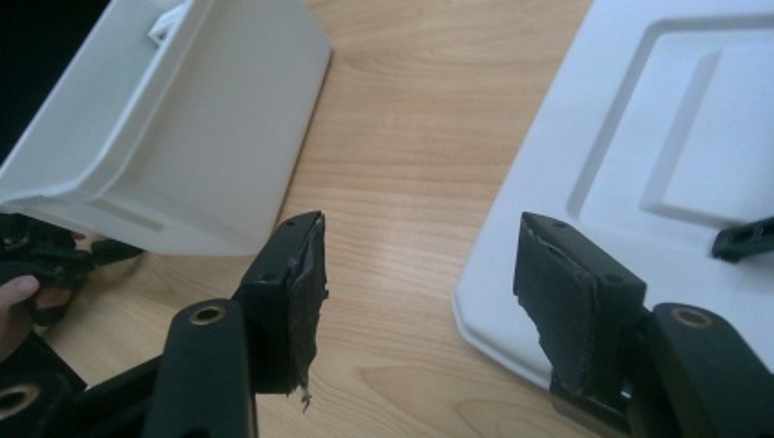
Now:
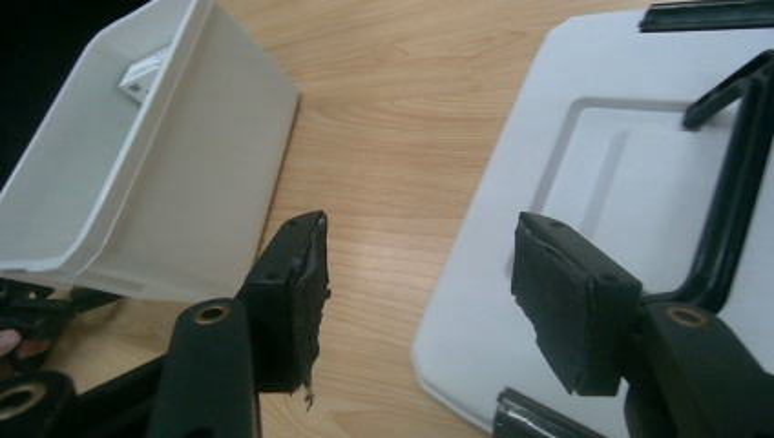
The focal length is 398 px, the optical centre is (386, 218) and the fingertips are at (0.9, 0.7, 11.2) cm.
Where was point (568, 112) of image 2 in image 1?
[642, 38]
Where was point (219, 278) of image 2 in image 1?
[246, 226]
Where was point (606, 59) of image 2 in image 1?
out of view
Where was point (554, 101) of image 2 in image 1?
[624, 29]
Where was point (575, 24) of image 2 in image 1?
out of view
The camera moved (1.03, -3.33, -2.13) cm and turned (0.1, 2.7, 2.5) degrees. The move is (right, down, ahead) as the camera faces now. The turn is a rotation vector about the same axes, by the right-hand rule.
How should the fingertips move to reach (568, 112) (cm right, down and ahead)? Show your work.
In image 1: (642, 38)
Lens distortion: small
Without the rotation = (642, 38) rotated by (-0.1, -2.7, -2.5) degrees = (608, 34)
Disparity in y = 34 - 112 = -78 px
Pixels from centre = 34 - 218 = -184 px
Depth = (focal length * move down - pixels from centre * move ahead) / disparity = (398 * (-3.33) - (-184) * (-2.13)) / (-78) = (-1325.34 - 391.92) / (-78) = -1717.26 / (-78) = 22.0 cm
Right of the camera = (x - centre x) * depth / focal length = (568 - 386) * 22.0 / 398 = 10.1 cm
Down from the camera = (y - centre y) * depth / focal length = (112 - 218) * 22.0 / 398 = -5.9 cm
Offset = (right, down, depth) - fingertips = (10.1, -5.9, 22.0) - (0.9, 0.7, 11.2) = (9.2, -6.6, 10.8) cm
Between the fingers? no
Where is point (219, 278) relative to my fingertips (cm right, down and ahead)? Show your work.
In image 1: (246, 226)
Lens distortion: small
Without the rotation = (246, 226) rotated by (-0.1, -2.7, -2.5) degrees = (225, 233)
Disparity in y = 233 - 278 = -45 px
Pixels from centre = 233 - 218 = 15 px
Depth = (focal length * move down - pixels from centre * move ahead) / disparity = (398 * (-3.33) - 15 * (-2.13)) / (-45) = (-1325.34 - (-31.95)) / (-45) = -1293.39 / (-45) = 28.7 cm
Right of the camera = (x - centre x) * depth / focal length = (219 - 386) * 28.7 / 398 = -12.0 cm
Down from the camera = (y - centre y) * depth / focal length = (278 - 218) * 28.7 / 398 = 4.3 cm
Offset = (right, down, depth) - fingertips = (-12.0, 4.3, 28.7) - (0.9, 0.7, 11.2) = (-12.9, 3.6, 17.5) cm
Between the fingers? no
